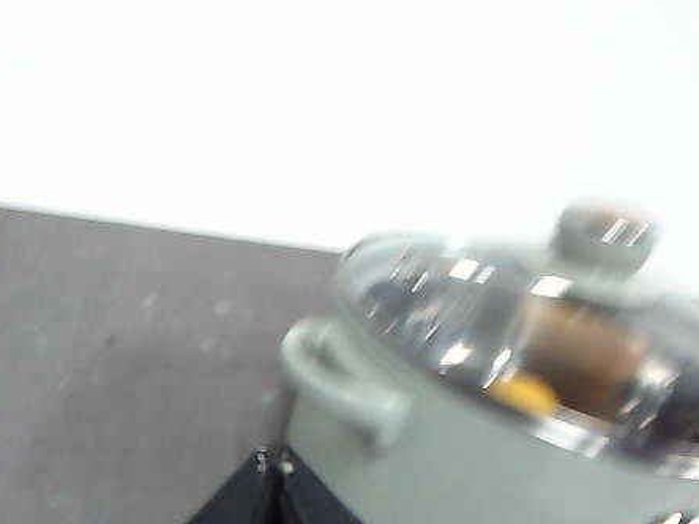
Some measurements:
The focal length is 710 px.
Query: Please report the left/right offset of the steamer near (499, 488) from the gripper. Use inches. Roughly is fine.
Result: Roughly 3 in right.
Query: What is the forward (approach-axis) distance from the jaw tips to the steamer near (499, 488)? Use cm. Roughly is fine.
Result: Still 13 cm.
